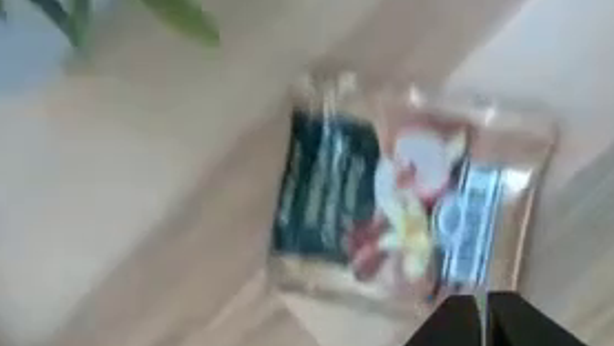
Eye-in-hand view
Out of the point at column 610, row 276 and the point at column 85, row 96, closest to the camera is the point at column 610, row 276.
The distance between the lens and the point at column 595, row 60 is 18.0 cm.
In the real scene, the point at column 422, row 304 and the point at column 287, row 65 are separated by 8.0 cm, point to point.
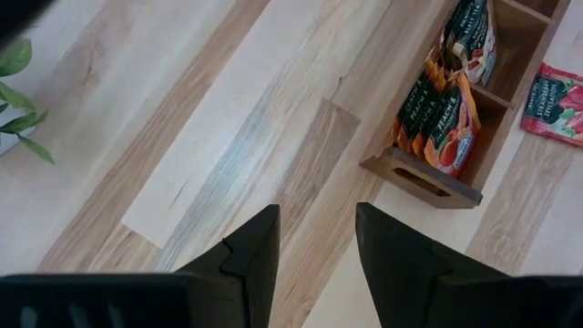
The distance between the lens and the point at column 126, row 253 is 24.3 cm.
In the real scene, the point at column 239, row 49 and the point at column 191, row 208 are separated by 14.7 cm, point to point.
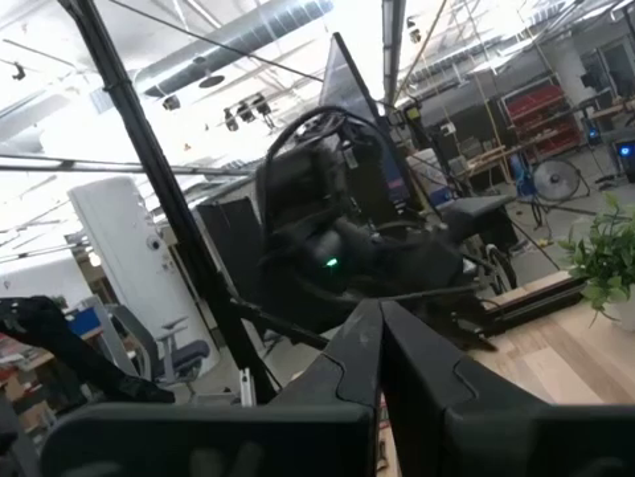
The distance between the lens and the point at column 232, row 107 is 448.4 cm.
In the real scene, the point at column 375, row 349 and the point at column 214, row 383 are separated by 369.7 cm, point to point.
